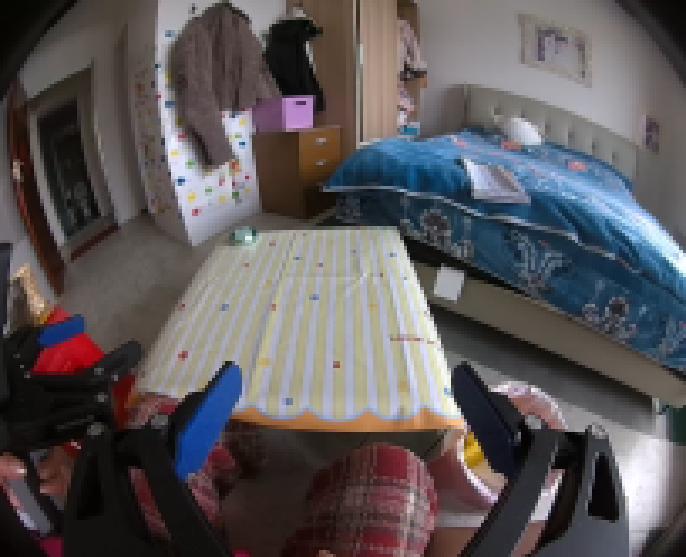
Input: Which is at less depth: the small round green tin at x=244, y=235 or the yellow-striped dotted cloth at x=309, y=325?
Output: The yellow-striped dotted cloth
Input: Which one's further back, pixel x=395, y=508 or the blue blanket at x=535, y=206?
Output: The blue blanket at x=535, y=206
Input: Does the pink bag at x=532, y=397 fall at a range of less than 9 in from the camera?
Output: Nope
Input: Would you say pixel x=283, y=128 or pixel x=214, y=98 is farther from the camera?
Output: Pixel x=283, y=128
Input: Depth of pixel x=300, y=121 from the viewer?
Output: Around 53.7 in
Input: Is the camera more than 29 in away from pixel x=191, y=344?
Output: Nope
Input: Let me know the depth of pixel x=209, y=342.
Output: Around 14.1 in
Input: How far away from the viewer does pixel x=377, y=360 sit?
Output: Around 13.3 in
